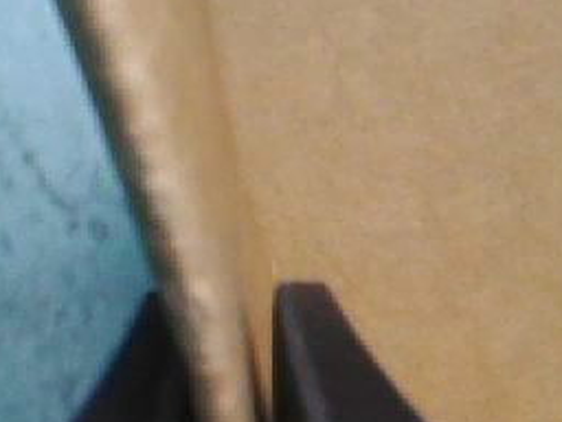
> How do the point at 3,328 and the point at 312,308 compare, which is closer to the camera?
the point at 312,308
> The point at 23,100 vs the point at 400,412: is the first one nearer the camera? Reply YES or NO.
NO
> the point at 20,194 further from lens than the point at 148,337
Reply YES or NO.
YES
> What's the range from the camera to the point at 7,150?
0.301 m
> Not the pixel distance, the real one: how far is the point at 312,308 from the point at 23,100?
0.213 m
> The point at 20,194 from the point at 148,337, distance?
0.202 m
